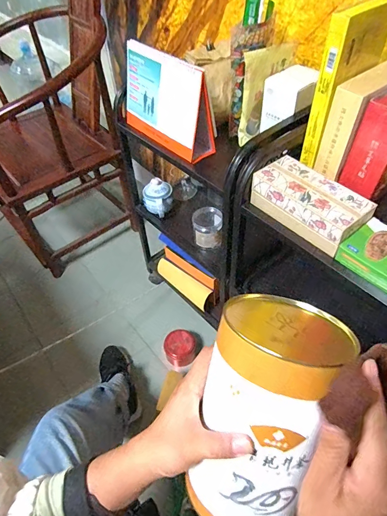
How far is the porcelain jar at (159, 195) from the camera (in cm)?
108.6
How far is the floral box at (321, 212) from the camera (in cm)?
62.9
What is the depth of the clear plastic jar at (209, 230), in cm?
99.8
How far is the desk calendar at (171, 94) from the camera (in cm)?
79.9
